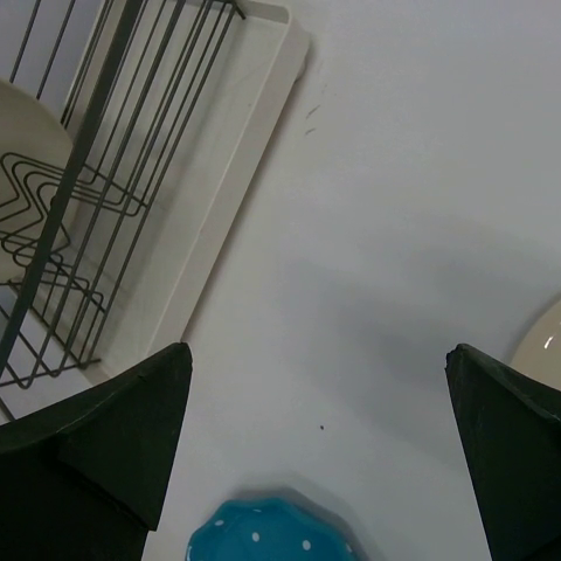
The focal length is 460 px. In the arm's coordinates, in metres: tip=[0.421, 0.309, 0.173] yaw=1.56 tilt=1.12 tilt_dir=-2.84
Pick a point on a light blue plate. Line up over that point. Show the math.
Light blue plate: pixel (249, 531)
Going straight down, the gripper lands at: (469, 360)
Gap right in the picture ≈ -0.179 m
Gap up in the picture ≈ -0.133 m
Picture right, in the arm's axes = (cos(yaw), sin(yaw)) = (cos(1.56), sin(1.56)) = (0.011, 1.000)
Picture up, in the arm's axes = (-sin(yaw), cos(yaw)) = (-1.000, 0.011)
Move = gap right × picture right + gap up × picture up = -0.179 × (0.011, 1.000) + (-0.133) × (-1.000, 0.011) = (0.131, -0.180) m
Goal = tip + move = (0.421, 0.309) + (0.131, -0.180) = (0.552, 0.129) m
Distance to move = √(0.131² + (-0.180)²) = 0.223 m
Lined up before moving (within 0.02 m)? 0.223 ≥ 0.02, so no
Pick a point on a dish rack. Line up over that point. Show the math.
Dish rack: pixel (181, 87)
Going straight down, the gripper lands at: (469, 360)
Gap right in the picture ≈ -0.253 m
Gap up in the picture ≈ 0.267 m
Picture right, in the arm's axes = (cos(yaw), sin(yaw)) = (cos(1.56), sin(1.56)) = (0.011, 1.000)
Picture up, in the arm's axes = (-sin(yaw), cos(yaw)) = (-1.000, 0.011)
Move = gap right × picture right + gap up × picture up = -0.253 × (0.011, 1.000) + 0.267 × (-1.000, 0.011) = (-0.270, -0.250) m
Goal = tip + move = (0.421, 0.309) + (-0.270, -0.250) = (0.151, 0.059) m
Distance to move = √((-0.270)² + (-0.250)²) = 0.368 m
Lined up before moving (within 0.02 m)? 0.368 ≥ 0.02, so no
